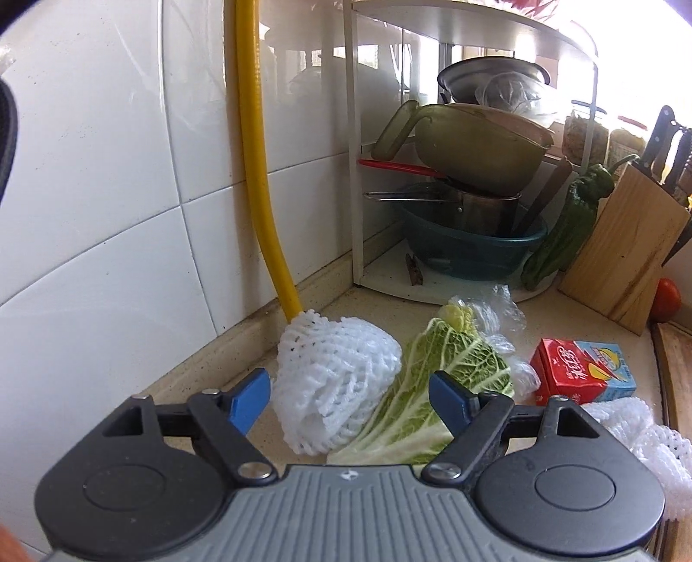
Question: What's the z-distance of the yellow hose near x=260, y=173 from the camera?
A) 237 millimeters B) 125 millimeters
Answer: A

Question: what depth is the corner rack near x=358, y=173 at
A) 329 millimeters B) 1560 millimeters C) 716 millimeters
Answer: A

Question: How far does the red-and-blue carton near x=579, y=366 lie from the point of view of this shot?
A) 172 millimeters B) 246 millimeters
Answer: B

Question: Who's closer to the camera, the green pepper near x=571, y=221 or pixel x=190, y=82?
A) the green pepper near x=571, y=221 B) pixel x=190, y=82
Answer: B

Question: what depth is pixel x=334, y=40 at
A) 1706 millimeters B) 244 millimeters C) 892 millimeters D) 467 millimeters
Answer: B

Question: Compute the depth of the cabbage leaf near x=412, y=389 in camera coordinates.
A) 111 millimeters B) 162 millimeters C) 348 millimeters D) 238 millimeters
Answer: D

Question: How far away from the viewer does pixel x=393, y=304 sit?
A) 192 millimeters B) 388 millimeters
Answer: B

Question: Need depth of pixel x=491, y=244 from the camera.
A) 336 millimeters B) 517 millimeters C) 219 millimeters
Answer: A

